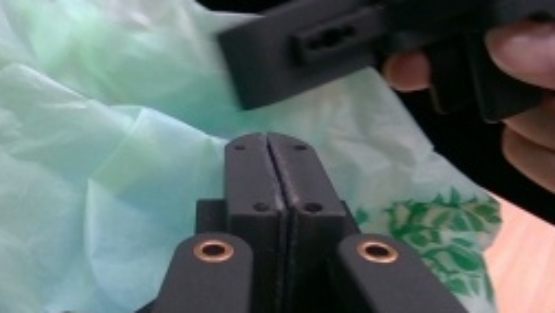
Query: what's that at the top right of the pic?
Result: It's a black device with a blocky end, held in someone's fingers, though I can't tell exactly what it is.
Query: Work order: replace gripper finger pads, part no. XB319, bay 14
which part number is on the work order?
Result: XB319
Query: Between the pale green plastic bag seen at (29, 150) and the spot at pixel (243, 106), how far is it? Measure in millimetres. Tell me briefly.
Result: Around 69 millimeters, point to point.
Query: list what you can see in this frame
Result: A crinkled pale green plastic bag with a leafy print, a black device held in someone's fingers, the black gripper jaws, and a bit of light wood-like surface.
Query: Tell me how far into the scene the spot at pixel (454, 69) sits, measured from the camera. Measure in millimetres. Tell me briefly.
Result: Close to 158 millimeters.
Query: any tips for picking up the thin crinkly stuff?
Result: Pinch a raised fold gently and lift slowly, since it looks thin and could tear or slip.
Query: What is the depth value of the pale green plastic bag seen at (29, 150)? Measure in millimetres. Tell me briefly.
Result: The pale green plastic bag seen at (29, 150) sits about 140 millimeters away.
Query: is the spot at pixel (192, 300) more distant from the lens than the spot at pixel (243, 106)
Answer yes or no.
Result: No
